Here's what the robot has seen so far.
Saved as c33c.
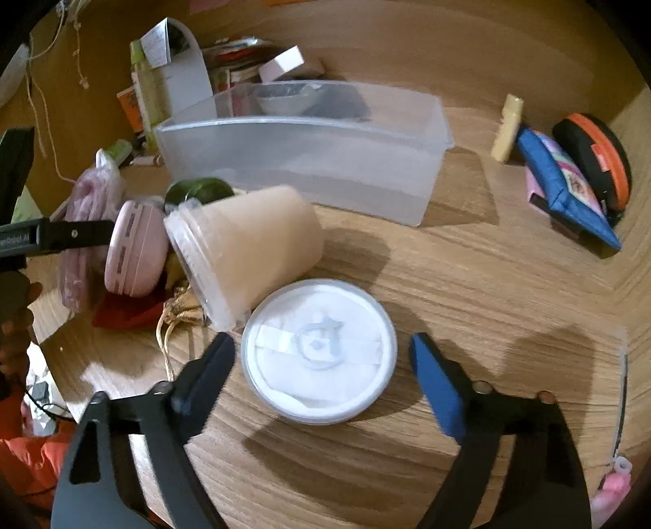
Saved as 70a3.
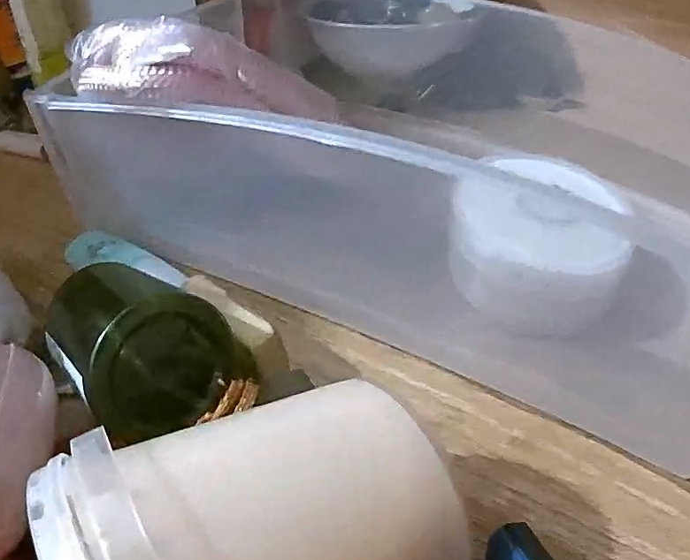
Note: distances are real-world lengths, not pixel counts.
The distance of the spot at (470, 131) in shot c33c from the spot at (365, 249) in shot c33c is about 0.30 m.
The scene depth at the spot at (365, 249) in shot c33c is 0.17 m.
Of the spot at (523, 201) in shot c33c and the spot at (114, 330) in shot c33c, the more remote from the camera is the spot at (523, 201) in shot c33c.
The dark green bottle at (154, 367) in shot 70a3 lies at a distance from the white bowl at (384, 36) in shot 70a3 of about 0.21 m.
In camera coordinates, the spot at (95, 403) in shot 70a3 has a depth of 0.12 m.
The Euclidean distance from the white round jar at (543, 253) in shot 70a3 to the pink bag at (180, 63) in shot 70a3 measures 0.11 m.
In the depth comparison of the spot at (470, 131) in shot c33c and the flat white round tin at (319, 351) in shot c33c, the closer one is the flat white round tin at (319, 351) in shot c33c.
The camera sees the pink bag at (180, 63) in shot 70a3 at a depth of 0.14 m.
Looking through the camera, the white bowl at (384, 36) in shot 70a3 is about 0.26 m away.
